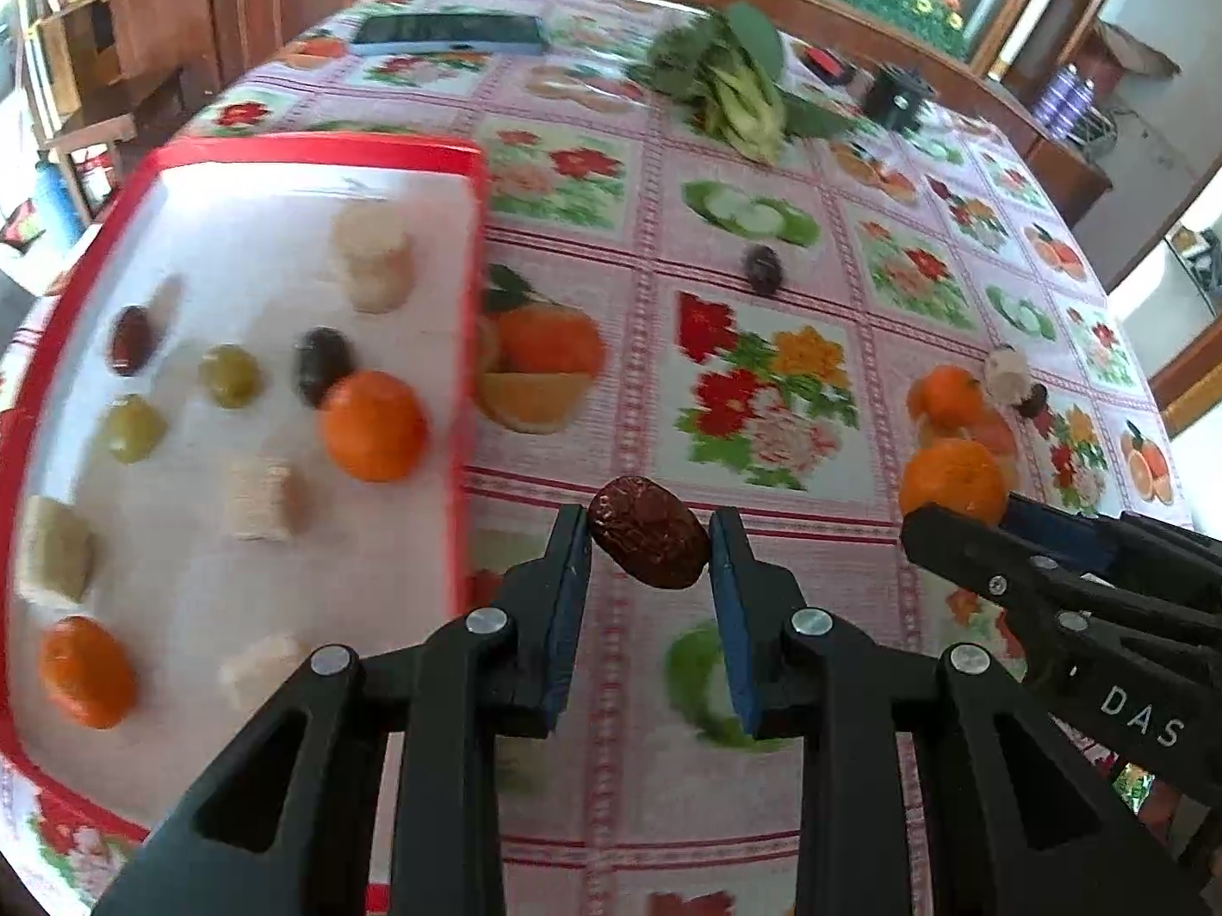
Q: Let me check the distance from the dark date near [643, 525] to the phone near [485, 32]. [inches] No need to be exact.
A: Roughly 16 in.
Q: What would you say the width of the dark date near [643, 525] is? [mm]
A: Roughly 20 mm.
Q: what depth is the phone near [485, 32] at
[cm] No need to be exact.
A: Roughly 35 cm.
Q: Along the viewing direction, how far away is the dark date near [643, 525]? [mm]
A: Roughly 113 mm.
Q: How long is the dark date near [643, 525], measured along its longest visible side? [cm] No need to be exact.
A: Roughly 3 cm.
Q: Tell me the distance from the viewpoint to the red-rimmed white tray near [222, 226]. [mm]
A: Roughly 191 mm.
